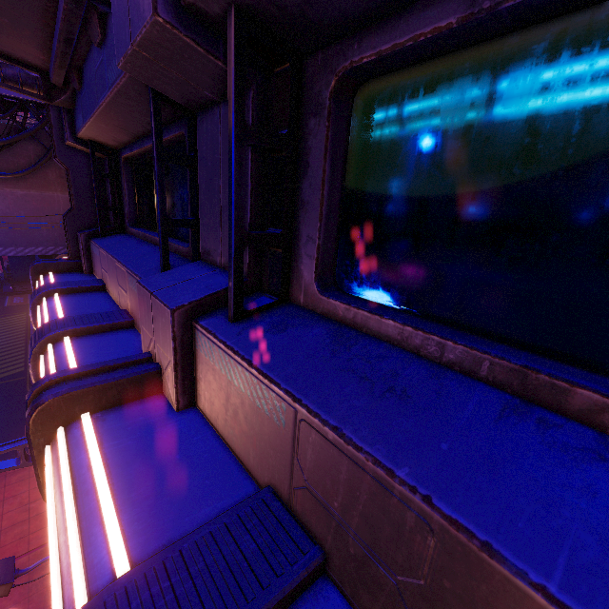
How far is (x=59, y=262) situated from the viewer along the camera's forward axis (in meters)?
5.65

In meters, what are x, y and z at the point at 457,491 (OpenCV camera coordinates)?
(0.42, 0.51, 0.84)

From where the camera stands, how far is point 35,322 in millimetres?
4363

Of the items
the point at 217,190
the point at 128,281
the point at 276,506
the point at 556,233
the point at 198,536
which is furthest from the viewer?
the point at 128,281

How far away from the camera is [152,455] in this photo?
1742 mm

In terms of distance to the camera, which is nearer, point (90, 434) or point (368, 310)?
point (368, 310)

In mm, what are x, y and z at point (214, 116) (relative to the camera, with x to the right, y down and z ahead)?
(-668, -1396, 2262)

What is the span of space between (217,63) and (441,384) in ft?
6.70

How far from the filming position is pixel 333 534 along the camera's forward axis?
1154 mm

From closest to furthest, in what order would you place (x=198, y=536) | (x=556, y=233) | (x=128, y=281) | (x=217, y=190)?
(x=556, y=233), (x=198, y=536), (x=217, y=190), (x=128, y=281)

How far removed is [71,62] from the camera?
3.73 meters

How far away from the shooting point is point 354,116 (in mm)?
1676

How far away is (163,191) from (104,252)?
8.12 ft

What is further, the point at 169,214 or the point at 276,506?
the point at 169,214

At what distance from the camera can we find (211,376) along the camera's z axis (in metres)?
1.89

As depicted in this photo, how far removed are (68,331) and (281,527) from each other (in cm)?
301

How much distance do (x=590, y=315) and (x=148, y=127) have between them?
14.3 ft

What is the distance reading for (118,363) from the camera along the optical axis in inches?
90.0

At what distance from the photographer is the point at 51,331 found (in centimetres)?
304

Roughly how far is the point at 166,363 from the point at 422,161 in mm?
2011

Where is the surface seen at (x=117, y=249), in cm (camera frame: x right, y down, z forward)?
(-267, -78, 434)

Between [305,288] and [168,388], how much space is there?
1238 mm

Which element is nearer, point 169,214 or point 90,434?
point 90,434
